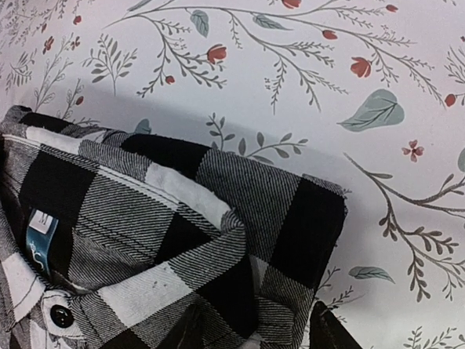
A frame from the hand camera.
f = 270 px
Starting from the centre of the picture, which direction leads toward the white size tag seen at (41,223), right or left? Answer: left
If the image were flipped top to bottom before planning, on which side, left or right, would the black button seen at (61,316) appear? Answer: left
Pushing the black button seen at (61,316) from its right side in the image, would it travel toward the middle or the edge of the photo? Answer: the edge
